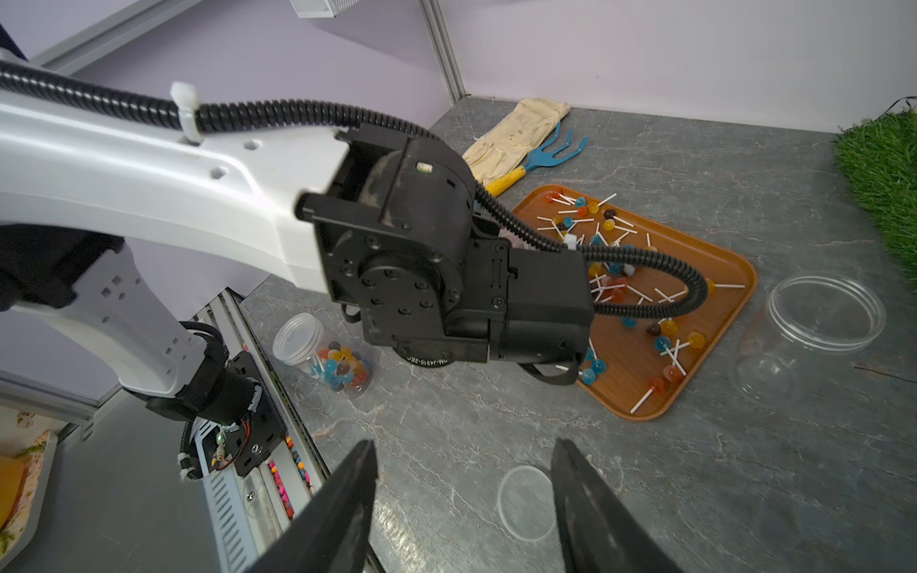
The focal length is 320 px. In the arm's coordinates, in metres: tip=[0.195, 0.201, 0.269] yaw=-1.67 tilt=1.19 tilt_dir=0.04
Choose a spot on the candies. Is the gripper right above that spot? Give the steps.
Candies: at (669, 328)
Spot straight below the gripper: (557, 535)
Offset right in the image ≈ 0.146 m
Offset up in the image ≈ 0.159 m
Image right, in the arm's axes = (cos(yaw), sin(yaw)) = (cos(-1.67), sin(-1.67)) = (-0.099, -0.995)
Image up, in the arm's axes = (-sin(yaw), cos(yaw)) = (0.995, -0.099)
Move = offset right × image right + offset up × image up = 0.146 × (-0.099, -0.995) + 0.159 × (0.995, -0.099) = (0.144, -0.161) m
Goal = tip + move = (0.195, 0.201) + (0.144, -0.161) = (0.339, 0.040) m
Distance to move = √(0.144² + (-0.161)²) = 0.216 m
Lined up (within 0.02 m)? 0.216 ≥ 0.02, so no
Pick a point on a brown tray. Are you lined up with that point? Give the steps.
Brown tray: at (630, 392)
Spot straight below the gripper: (557, 535)
Offset right in the image ≈ 0.091 m
Offset up in the image ≈ 0.106 m
Image right, in the arm's axes = (cos(yaw), sin(yaw)) = (cos(-1.67), sin(-1.67)) = (-0.099, -0.995)
Image up, in the arm's axes = (-sin(yaw), cos(yaw)) = (0.995, -0.099)
Move = offset right × image right + offset up × image up = 0.091 × (-0.099, -0.995) + 0.106 × (0.995, -0.099) = (0.096, -0.101) m
Goal = tip + move = (0.195, 0.201) + (0.096, -0.101) = (0.291, 0.100) m
Distance to move = √(0.096² + (-0.101)²) = 0.139 m
Lined up (within 0.02 m)? 0.139 ≥ 0.02, so no
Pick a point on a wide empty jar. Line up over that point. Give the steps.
Wide empty jar: at (814, 328)
Spot straight below the gripper: (557, 535)
Offset right in the image ≈ 0.199 m
Offset up in the image ≈ 0.095 m
Image right, in the arm's axes = (cos(yaw), sin(yaw)) = (cos(-1.67), sin(-1.67)) = (-0.099, -0.995)
Image up, in the arm's axes = (-sin(yaw), cos(yaw)) = (0.995, -0.099)
Move = offset right × image right + offset up × image up = 0.199 × (-0.099, -0.995) + 0.095 × (0.995, -0.099) = (0.075, -0.207) m
Goal = tip + move = (0.195, 0.201) + (0.075, -0.207) = (0.270, -0.006) m
Distance to move = √(0.075² + (-0.207)²) = 0.220 m
Lined up before the move (within 0.02 m)? 0.220 ≥ 0.02, so no
